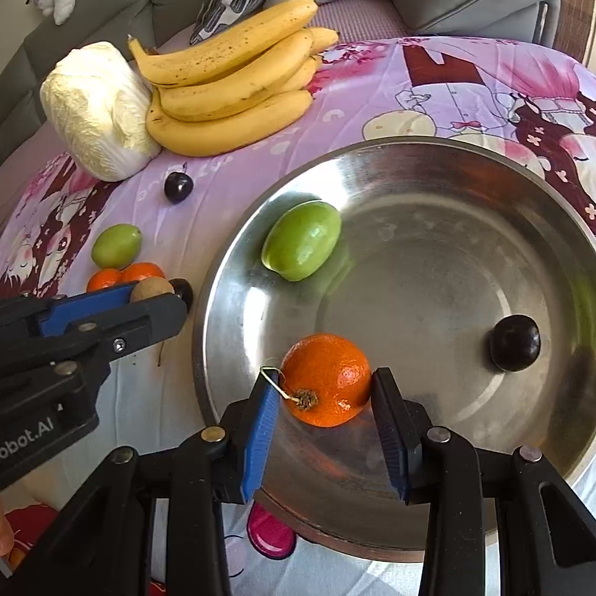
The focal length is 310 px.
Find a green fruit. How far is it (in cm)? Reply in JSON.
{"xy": [301, 240], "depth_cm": 17.3}
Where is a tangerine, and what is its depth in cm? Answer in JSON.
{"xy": [326, 377], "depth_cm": 10.9}
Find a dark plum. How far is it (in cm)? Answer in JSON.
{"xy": [514, 343], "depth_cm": 13.2}
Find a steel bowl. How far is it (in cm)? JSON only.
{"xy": [417, 152], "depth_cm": 18.3}
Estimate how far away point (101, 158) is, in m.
0.248
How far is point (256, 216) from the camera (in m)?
0.188
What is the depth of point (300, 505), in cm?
12.2
